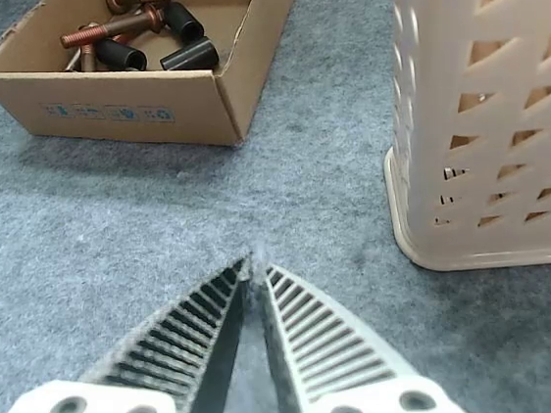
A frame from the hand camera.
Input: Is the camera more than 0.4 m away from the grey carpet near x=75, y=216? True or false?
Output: False
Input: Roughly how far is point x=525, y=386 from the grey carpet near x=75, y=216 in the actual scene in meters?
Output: From point x=525, y=386 to the grey carpet near x=75, y=216 it is 0.222 m.
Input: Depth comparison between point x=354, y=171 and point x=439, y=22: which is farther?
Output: Of point x=354, y=171 and point x=439, y=22, the one farther from the camera is point x=354, y=171.
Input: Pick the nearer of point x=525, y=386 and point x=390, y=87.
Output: Comparing how far point x=525, y=386 and point x=390, y=87 are from the camera, the nearer is point x=525, y=386.
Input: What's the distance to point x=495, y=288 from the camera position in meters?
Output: From the lens, point x=495, y=288 is about 0.178 m away.
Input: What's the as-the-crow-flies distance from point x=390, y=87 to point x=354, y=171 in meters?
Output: Point x=390, y=87 and point x=354, y=171 sit about 0.061 m from each other.
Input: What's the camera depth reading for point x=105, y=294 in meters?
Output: In camera coordinates, point x=105, y=294 has a depth of 0.212 m.
